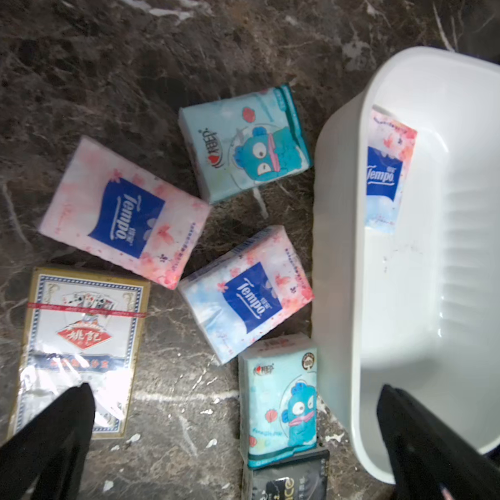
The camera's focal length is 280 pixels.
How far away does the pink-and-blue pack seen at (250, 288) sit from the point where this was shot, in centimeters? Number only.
17.2
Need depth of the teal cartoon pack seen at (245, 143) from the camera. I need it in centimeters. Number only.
16.5
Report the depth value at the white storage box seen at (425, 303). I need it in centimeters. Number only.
25.5
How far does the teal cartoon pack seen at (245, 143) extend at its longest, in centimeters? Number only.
7.2
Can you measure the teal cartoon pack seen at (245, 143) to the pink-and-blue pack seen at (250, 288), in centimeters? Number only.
8.1
